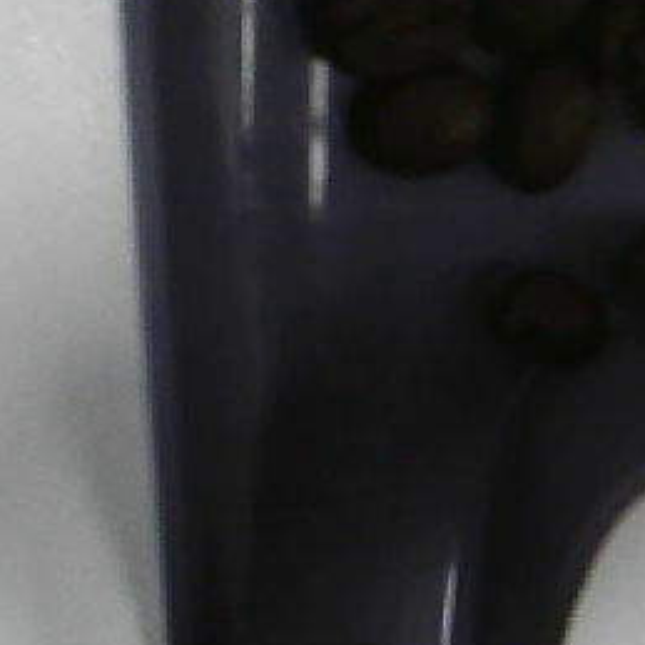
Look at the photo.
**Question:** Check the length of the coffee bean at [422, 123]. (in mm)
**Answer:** 13

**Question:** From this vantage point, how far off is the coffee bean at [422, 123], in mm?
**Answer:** 111

